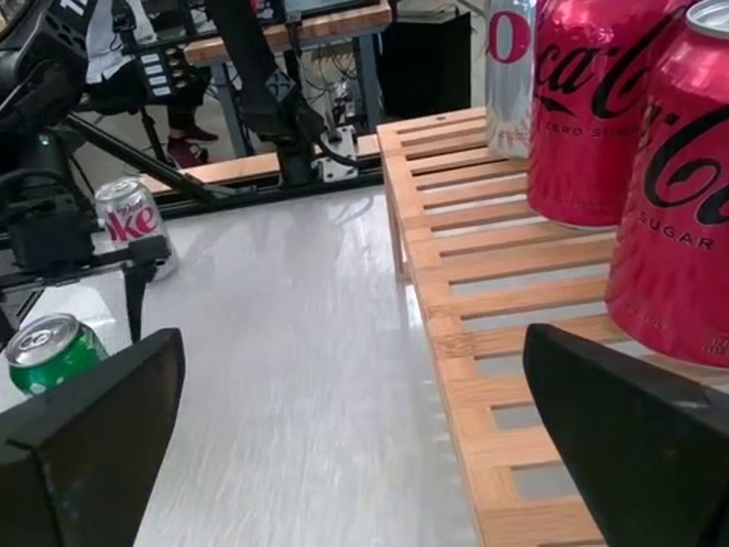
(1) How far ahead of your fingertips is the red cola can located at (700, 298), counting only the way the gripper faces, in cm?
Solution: 6.0 cm.
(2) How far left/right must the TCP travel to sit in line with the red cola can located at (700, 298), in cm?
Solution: 12.5 cm to the right.
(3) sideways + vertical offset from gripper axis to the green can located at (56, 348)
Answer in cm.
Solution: 20.5 cm to the left and 13.0 cm down.
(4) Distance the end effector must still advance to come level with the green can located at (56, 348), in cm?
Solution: 23.4 cm.
